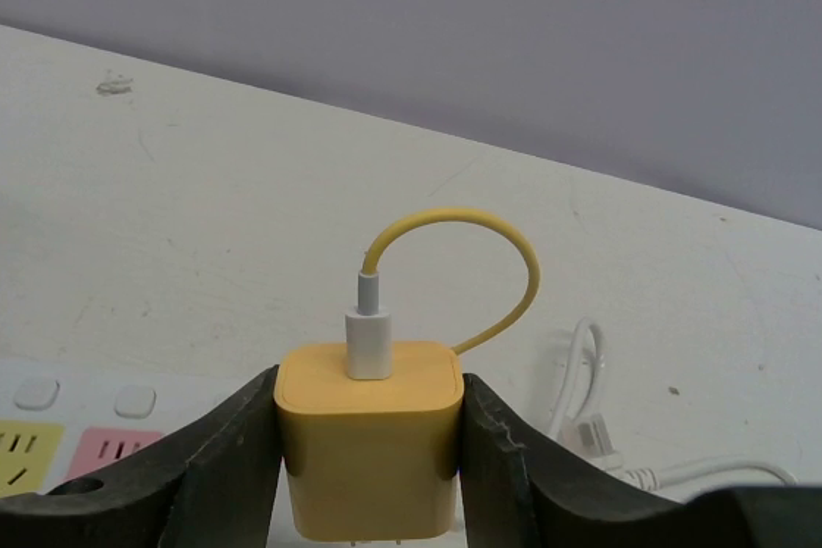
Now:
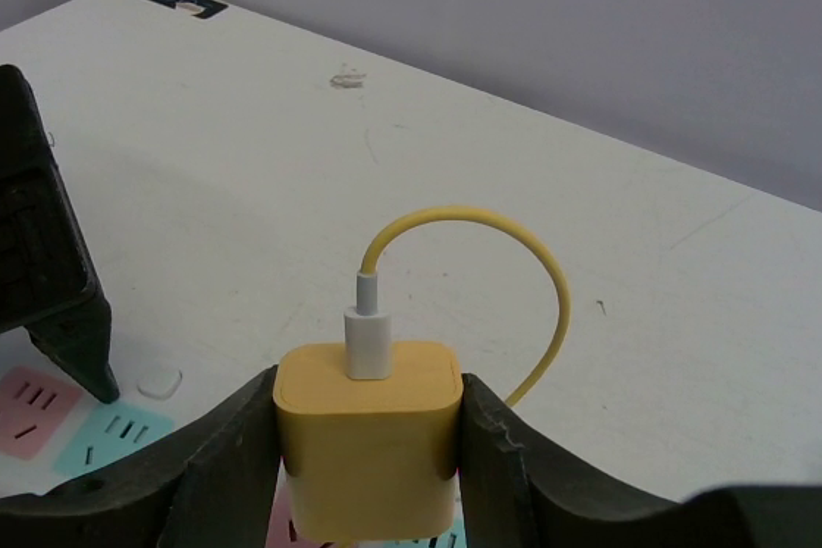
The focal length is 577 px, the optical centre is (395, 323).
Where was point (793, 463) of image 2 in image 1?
[524, 350]
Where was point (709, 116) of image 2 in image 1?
[440, 88]
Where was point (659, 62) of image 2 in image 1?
[390, 45]
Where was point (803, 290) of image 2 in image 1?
[527, 219]
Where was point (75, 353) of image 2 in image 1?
moved
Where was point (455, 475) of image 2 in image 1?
on the gripper
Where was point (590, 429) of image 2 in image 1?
hidden
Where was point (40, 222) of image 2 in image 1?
moved
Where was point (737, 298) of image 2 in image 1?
[477, 233]
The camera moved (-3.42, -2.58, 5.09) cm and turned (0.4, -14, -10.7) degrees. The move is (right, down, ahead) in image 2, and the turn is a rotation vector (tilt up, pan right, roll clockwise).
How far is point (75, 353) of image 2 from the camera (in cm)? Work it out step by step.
Match in image 1: it moved, so can't triangulate
Depth ≈ 18.4 cm
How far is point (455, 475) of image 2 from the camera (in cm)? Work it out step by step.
Match in image 1: it moves with the camera, so can't triangulate
Depth ≈ 13.7 cm
